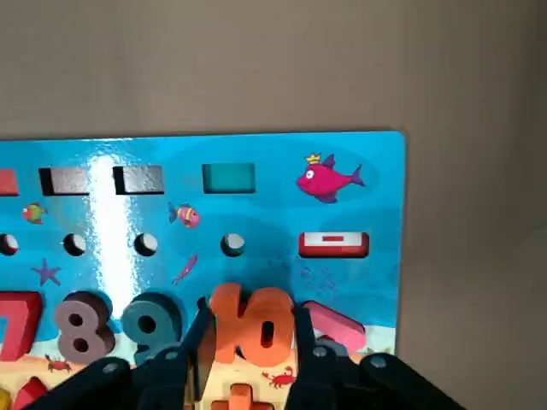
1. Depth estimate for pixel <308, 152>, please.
5.9 inches
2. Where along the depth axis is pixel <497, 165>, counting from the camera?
5.9 inches
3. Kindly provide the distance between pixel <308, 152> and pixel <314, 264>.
2.1 inches
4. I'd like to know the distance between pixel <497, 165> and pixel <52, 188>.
8.4 inches
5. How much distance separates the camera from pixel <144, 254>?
6.6 inches
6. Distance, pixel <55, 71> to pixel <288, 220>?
5.1 inches
